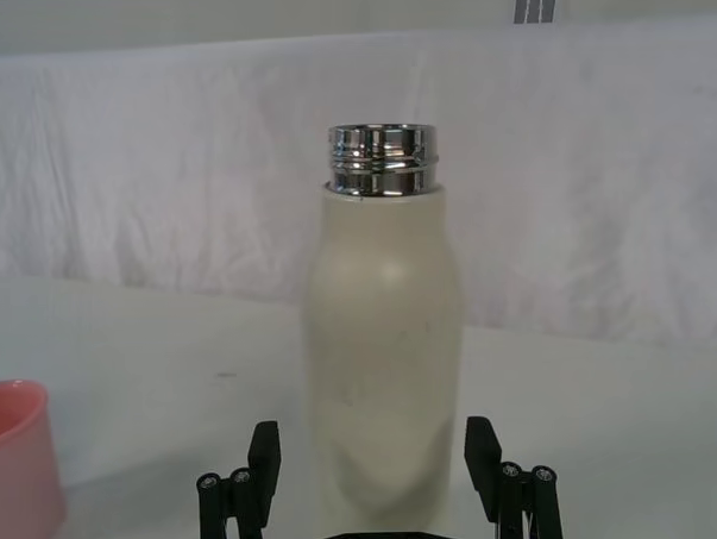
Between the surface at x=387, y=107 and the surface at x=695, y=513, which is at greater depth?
the surface at x=387, y=107

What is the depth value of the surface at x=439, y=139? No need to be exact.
20 inches

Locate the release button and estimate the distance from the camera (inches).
I don't see the release button anywhere in the frame.

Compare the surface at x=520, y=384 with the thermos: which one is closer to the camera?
the thermos

